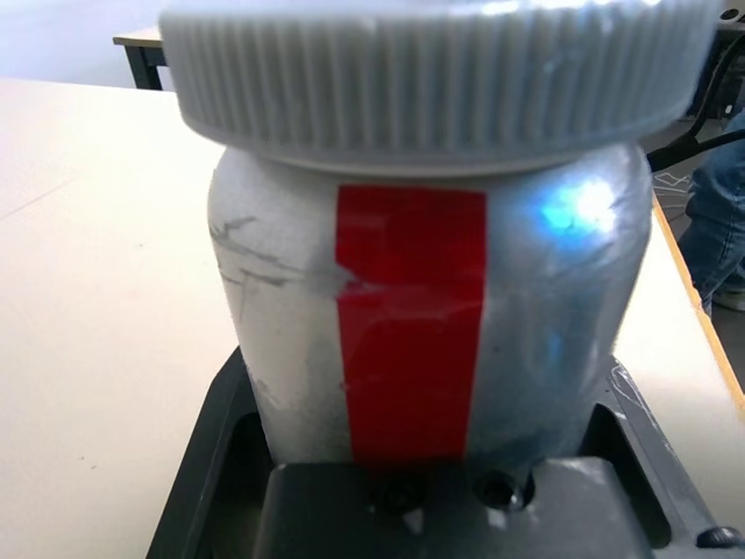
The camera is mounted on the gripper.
Question: To grasp the red strip at 412,243, what opening width is needed?
Answer: About 1.6 cm

